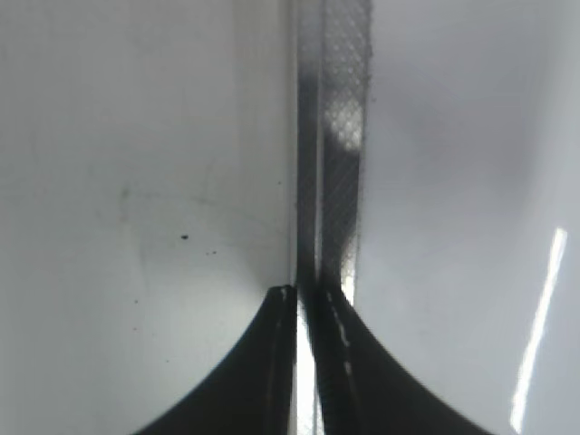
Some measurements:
The distance between the camera and pixel <117, 62> comes out to 100 millimetres.
From the frame rail at <340, 135> to pixel <370, 192> it is 18 millimetres.
The frame rail at <340, 135> appears at a camera distance of 112 millimetres.
The distance from the camera to pixel <263, 362> is 80 millimetres.
Given pixel <253, 410> and pixel <363, 223>, the farther one from the lens is pixel <363, 223>.
From the lens, pixel <370, 192> is about 118 millimetres away.
